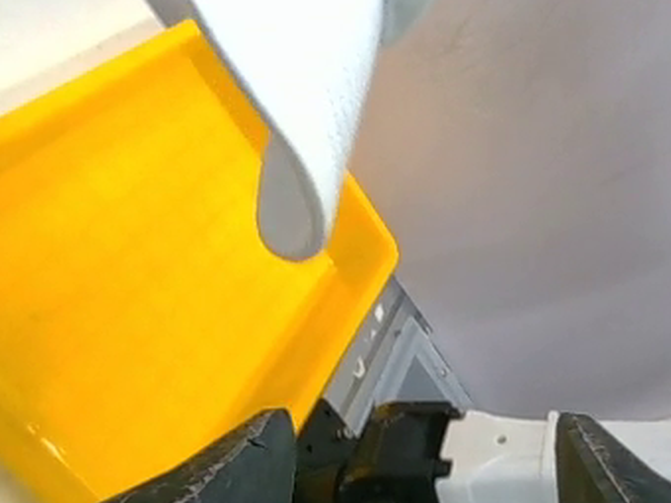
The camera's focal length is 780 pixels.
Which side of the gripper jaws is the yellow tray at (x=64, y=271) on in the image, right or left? Left
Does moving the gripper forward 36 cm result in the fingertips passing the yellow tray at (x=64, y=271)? Yes
